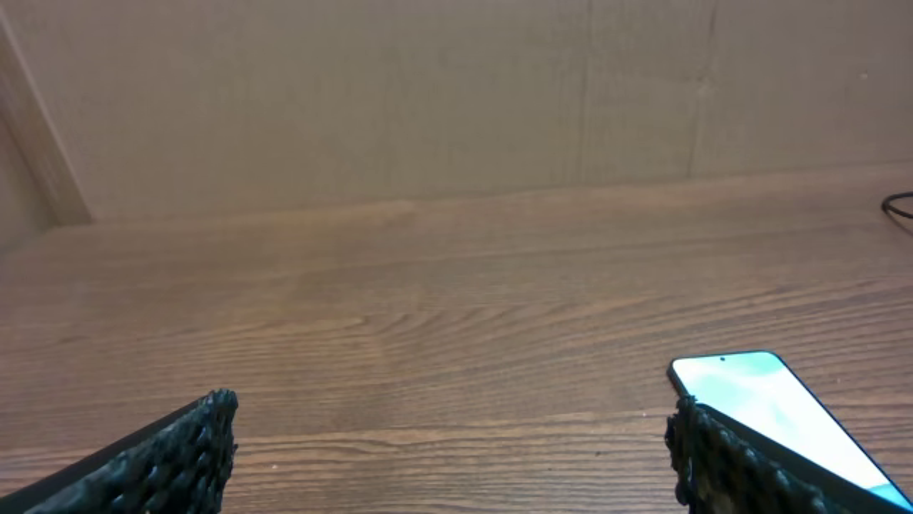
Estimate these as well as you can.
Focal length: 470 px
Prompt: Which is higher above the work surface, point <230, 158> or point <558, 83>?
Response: point <558, 83>

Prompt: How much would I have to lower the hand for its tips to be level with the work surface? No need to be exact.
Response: 17 centimeters

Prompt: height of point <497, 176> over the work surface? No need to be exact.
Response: 2 centimeters

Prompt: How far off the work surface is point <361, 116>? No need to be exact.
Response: 11 centimeters

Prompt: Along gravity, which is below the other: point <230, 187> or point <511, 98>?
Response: point <230, 187>

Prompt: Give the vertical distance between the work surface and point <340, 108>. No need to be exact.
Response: 12 centimeters

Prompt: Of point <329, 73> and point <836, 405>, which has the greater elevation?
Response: point <329, 73>

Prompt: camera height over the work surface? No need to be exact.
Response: 24 centimeters

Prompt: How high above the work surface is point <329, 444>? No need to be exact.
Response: 0 centimeters

